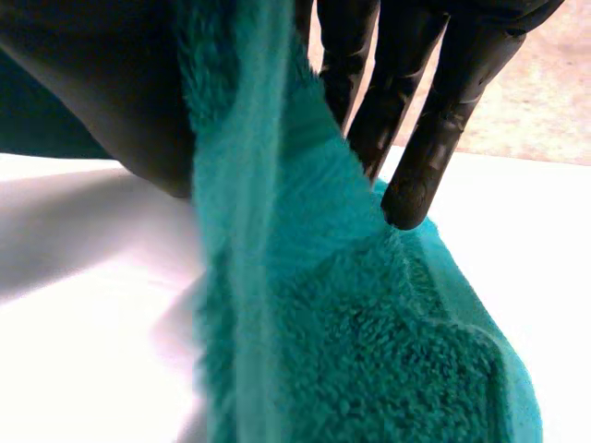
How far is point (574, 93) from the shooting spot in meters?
0.511

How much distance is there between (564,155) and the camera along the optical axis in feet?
1.762

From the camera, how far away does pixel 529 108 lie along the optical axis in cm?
53.5

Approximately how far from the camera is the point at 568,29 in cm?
49.4

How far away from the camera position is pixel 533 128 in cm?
54.1

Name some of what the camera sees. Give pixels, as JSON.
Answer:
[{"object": "terry cloth", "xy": [351, 351]}]

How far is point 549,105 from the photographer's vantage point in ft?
1.724

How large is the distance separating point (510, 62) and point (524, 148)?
12.9 centimetres

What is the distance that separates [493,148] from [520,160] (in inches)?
1.72

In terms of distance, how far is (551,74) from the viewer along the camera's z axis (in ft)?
1.686

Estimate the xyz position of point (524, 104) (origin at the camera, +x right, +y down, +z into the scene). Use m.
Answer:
(0.345, -0.169, 0.536)

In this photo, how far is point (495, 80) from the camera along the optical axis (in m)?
0.539

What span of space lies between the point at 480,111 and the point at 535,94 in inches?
2.89

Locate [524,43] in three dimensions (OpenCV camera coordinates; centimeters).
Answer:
(33.2, -24.9, 51.4)
